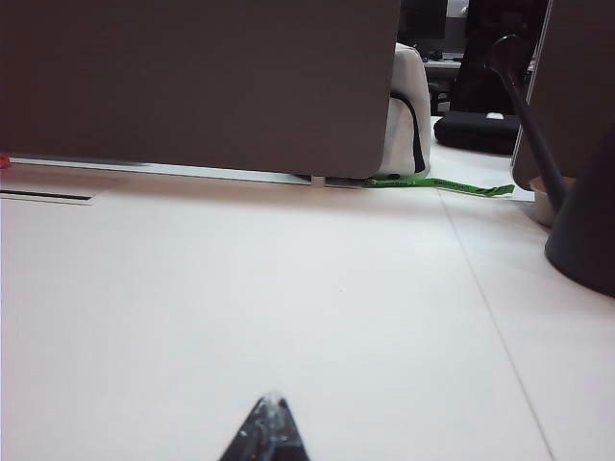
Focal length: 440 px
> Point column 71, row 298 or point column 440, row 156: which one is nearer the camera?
point column 71, row 298
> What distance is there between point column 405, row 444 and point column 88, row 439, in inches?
7.9
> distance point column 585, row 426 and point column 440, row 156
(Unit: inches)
28.4
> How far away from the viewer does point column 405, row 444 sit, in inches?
11.1
